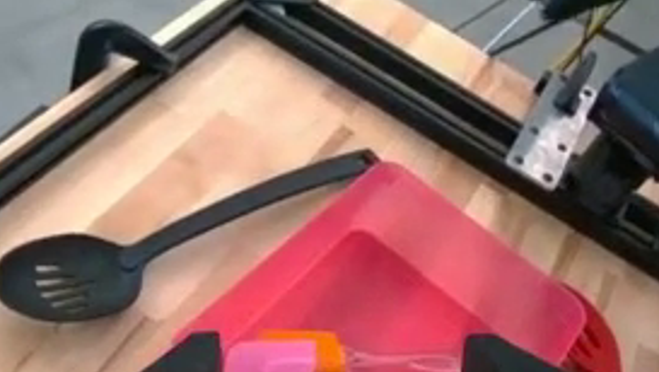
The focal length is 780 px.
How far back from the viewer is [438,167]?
0.710 metres

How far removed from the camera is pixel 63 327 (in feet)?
1.583

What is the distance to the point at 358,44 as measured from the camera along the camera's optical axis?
0.778 meters

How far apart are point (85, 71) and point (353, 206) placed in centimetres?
25.8

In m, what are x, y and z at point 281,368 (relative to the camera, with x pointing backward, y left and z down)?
(-0.497, 0.032, 0.117)

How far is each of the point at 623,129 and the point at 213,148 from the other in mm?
328

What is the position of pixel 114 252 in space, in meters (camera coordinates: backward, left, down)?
(-0.520, 0.146, 0.045)

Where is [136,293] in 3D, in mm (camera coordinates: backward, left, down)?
(-507, 128, 71)

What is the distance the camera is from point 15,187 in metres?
0.532

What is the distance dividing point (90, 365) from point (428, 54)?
0.494 metres

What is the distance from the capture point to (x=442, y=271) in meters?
0.611

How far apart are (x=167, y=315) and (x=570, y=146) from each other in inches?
16.52

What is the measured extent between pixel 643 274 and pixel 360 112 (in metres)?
0.288

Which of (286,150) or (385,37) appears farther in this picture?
(385,37)

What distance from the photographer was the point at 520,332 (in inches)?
23.35

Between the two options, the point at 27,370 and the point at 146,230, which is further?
the point at 146,230

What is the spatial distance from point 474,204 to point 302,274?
19.6cm

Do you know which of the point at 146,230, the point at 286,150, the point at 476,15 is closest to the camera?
the point at 146,230

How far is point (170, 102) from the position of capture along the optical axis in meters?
0.651

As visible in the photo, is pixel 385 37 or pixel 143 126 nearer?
pixel 143 126

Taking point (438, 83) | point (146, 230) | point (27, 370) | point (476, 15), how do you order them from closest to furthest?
1. point (27, 370)
2. point (146, 230)
3. point (438, 83)
4. point (476, 15)

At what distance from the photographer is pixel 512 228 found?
0.689 m

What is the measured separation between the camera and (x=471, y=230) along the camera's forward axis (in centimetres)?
58.5
